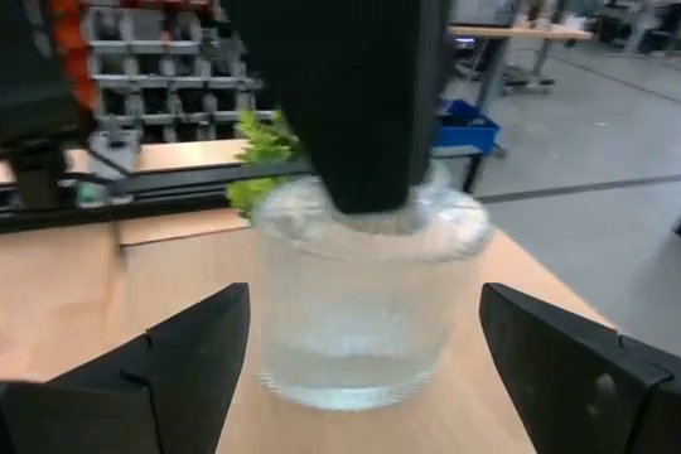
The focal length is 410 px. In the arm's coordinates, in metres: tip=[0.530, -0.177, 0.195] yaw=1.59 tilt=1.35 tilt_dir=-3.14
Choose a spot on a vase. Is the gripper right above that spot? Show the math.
Vase: at (352, 303)
Going straight down, the gripper lands at: (362, 298)
Gap right in the image ~ -0.002 m
Gap up in the image ~ 0.002 m
Image right, in the arm's axes = (cos(yaw), sin(yaw)) = (cos(1.59), sin(1.59)) = (-0.019, 1.000)
Image up, in the arm's axes = (-sin(yaw), cos(yaw)) = (-1.000, -0.019)
Move = gap right * image right + gap up * image up = -0.002 * (-0.019, 1.000) + 0.002 * (-1.000, -0.019) = (-0.002, -0.002) m
Target = tip + move = (0.530, -0.177) + (-0.002, -0.002) = (0.528, -0.179) m
Length of the move = sqrt((-0.002)**2 + (-0.002)**2) = 0.003 m
Lined up (within 0.02 m)? 0.003 < 0.02, so yes
